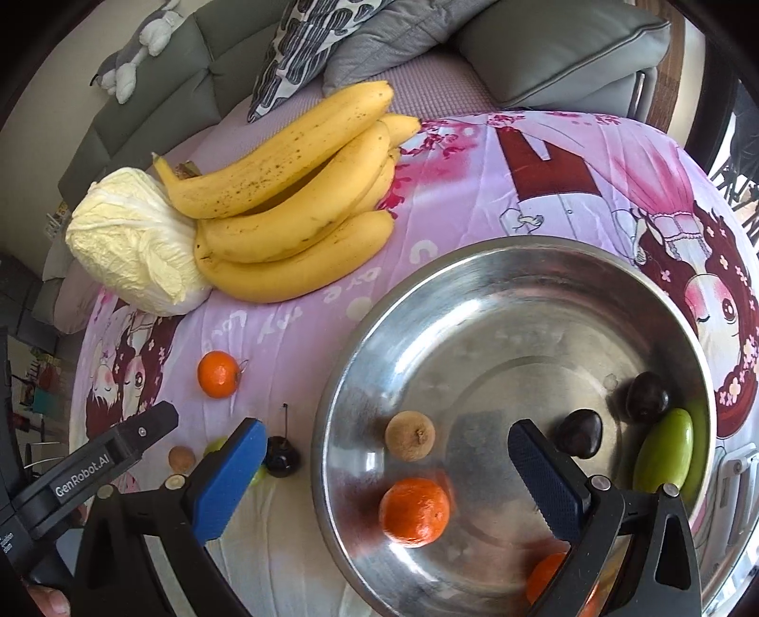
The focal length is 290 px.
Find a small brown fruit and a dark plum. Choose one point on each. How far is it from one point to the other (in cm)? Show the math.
Small brown fruit: at (409, 434), depth ≈ 14.0 cm
Dark plum: at (578, 435), depth ≈ 11.7 cm
Difference across the image ≈ 8.5 cm
Depth difference = 14.0 - 11.7 = 2.3 cm
Total distance = sqrt(difference across the image^2 + depth difference^2) = sqrt(8.5^2 + 2.3^2) = 8.8 cm
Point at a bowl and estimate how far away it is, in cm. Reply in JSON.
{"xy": [504, 331], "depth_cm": 16.4}
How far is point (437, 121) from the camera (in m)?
0.264
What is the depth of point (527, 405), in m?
0.147
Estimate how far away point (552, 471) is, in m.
0.072
